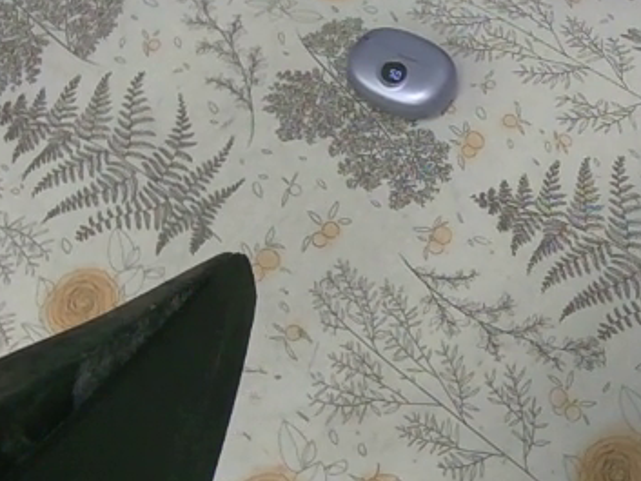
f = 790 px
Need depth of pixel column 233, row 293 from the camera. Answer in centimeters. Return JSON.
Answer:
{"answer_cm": 14.4}
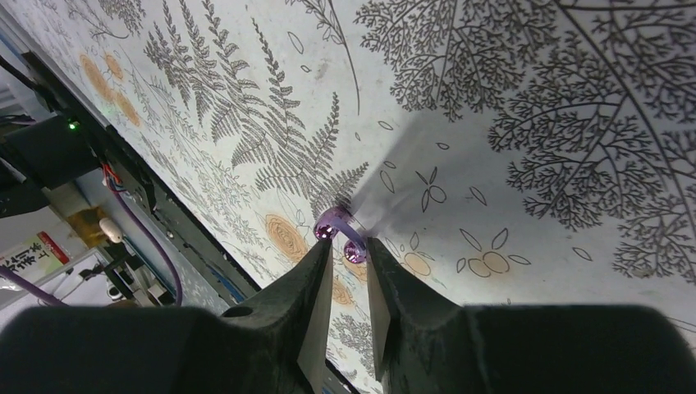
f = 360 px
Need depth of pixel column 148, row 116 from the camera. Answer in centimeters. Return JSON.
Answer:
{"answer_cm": 25.8}
